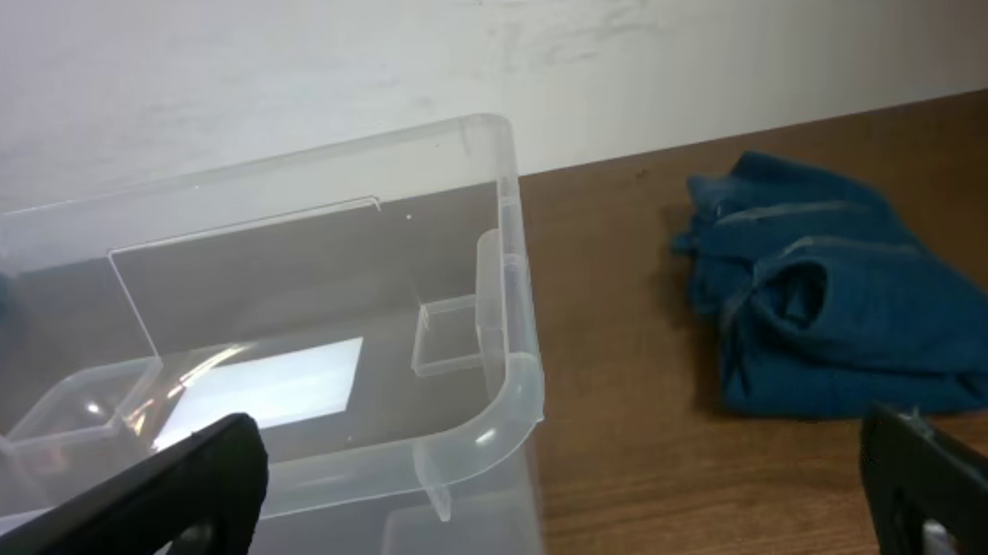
Suppose the blue cloth at pixel (x=855, y=327) and a cup placed at the exact middle of the image trade positions. Which way does the blue cloth at pixel (x=855, y=327) travel, left or right? Left.
Sorting detections by x descending, would the container at pixel (x=291, y=288) come before or after an object sitting exactly at the image centre? After.
